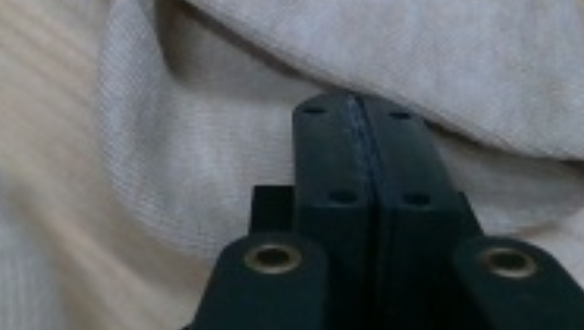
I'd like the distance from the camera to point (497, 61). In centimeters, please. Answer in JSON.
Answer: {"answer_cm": 11.1}
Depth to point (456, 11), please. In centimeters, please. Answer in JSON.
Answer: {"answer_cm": 11.8}
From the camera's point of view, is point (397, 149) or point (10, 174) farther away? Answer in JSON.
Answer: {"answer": "point (10, 174)"}
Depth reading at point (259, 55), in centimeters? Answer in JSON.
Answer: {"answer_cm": 11.3}
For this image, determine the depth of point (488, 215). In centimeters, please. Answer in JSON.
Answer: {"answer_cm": 9.7}
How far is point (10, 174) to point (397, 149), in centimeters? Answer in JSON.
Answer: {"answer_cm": 6.5}
